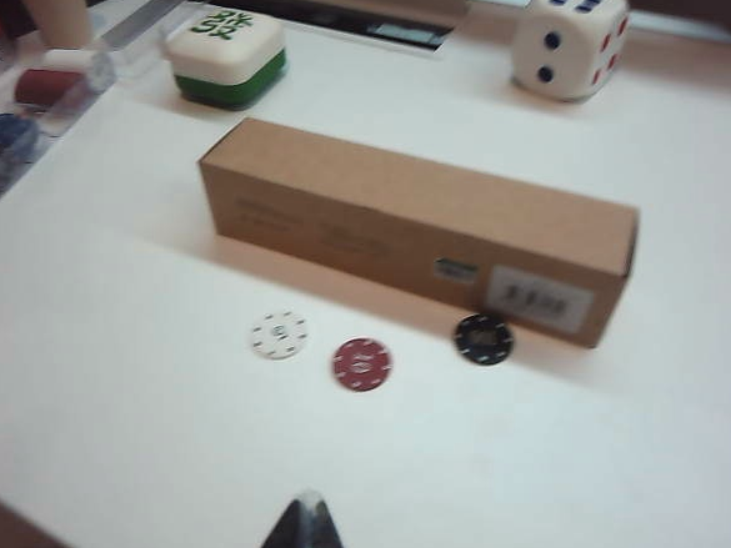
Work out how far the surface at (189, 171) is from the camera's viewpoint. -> 50.1 centimeters
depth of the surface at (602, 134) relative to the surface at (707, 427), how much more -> 19.2 centimeters
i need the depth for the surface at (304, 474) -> 31.6 centimeters
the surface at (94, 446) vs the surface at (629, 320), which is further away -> The surface at (629, 320)
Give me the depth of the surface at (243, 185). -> 39.8 centimeters
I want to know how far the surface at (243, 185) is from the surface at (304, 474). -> 20.0 centimeters
